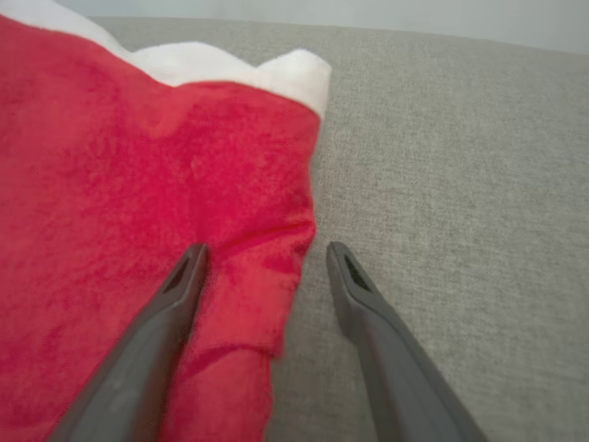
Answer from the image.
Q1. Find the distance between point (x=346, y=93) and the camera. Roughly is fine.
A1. 16 cm

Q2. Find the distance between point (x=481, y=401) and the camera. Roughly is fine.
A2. 8 cm

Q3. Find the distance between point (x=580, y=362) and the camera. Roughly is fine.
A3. 9 cm

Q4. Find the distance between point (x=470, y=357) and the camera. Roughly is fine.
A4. 9 cm

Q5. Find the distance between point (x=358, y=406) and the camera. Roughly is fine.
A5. 8 cm

